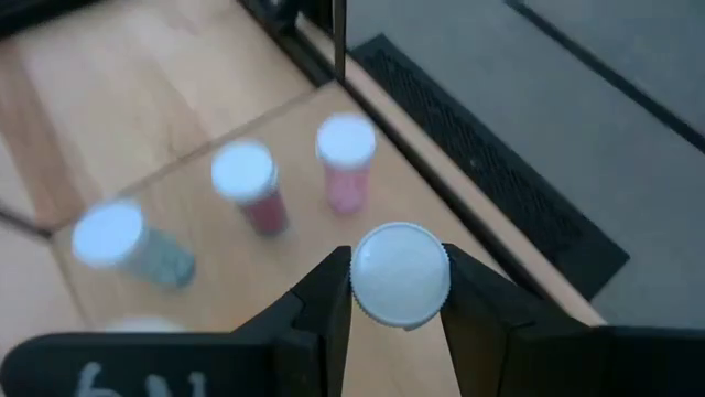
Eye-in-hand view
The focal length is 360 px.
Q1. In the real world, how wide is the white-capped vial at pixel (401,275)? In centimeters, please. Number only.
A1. 2.5

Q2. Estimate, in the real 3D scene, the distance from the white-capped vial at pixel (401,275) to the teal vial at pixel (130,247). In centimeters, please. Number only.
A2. 10.7

